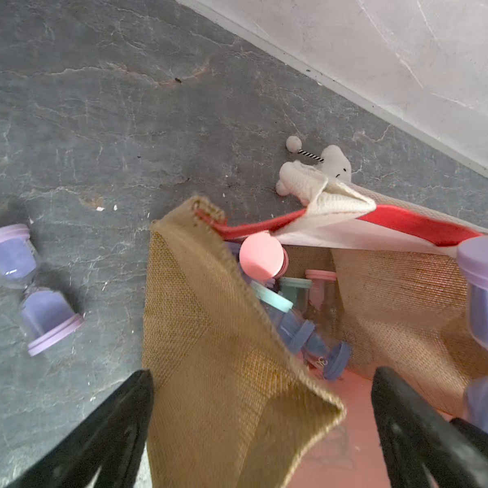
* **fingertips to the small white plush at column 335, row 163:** 33.6 cm
